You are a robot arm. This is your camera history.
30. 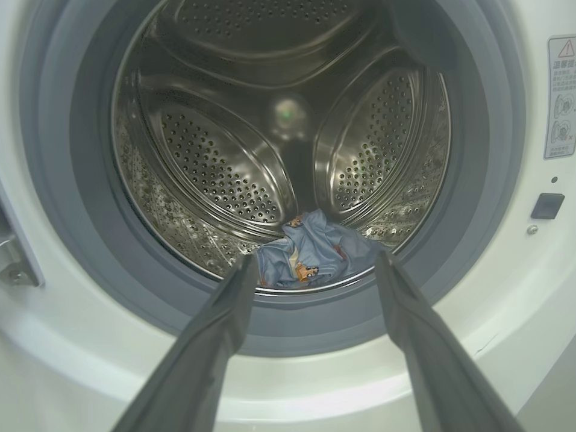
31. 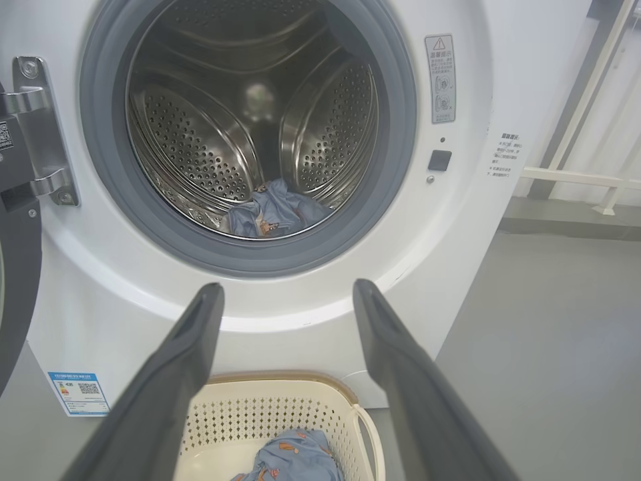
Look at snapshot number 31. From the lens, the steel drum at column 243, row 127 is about 59.4 centimetres away.
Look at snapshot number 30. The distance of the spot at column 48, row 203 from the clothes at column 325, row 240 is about 28.3 centimetres.
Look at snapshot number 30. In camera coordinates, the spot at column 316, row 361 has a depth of 28.9 centimetres.
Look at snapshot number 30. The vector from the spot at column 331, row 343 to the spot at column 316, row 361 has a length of 3.1 centimetres.
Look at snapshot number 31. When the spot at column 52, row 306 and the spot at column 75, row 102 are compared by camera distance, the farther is the spot at column 52, row 306.
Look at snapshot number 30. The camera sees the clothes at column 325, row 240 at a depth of 39.4 centimetres.
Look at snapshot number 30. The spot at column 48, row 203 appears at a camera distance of 20.2 centimetres.
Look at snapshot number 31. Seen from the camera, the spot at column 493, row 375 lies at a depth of 70.1 centimetres.
